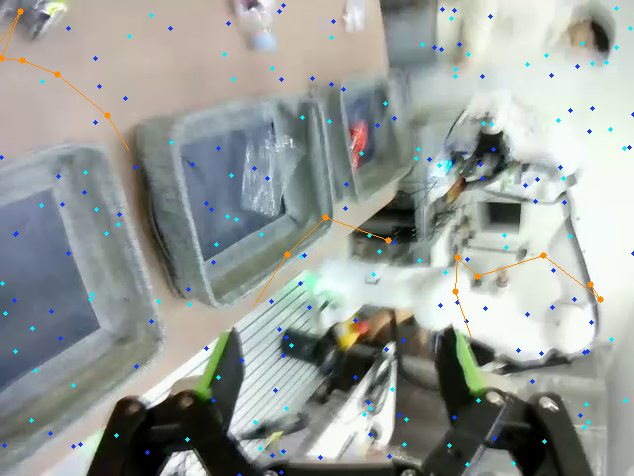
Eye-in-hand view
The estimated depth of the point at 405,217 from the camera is 211.4 centimetres.
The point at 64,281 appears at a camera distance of 29.8 centimetres.
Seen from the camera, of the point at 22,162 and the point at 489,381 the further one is the point at 22,162.
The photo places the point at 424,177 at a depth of 189.8 centimetres.
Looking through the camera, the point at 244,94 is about 48.9 centimetres away.
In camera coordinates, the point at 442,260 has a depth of 208.5 centimetres.
